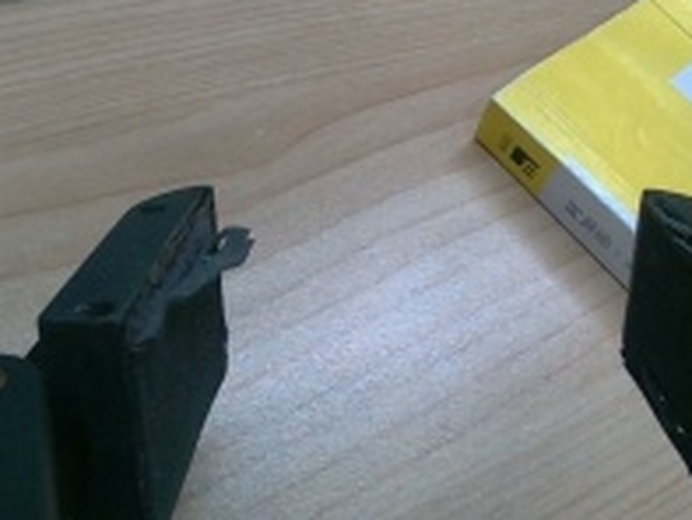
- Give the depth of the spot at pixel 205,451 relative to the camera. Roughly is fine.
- About 0.12 metres.
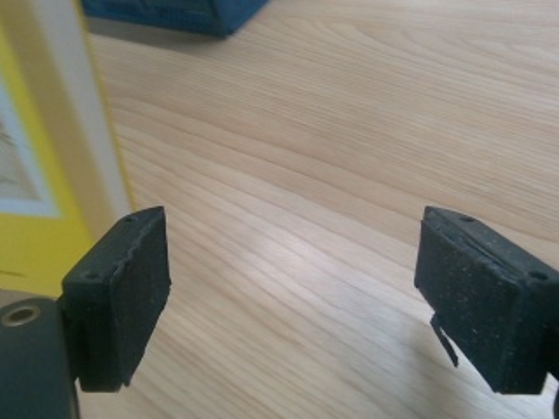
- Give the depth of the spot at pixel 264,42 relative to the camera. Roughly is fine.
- About 0.25 metres.
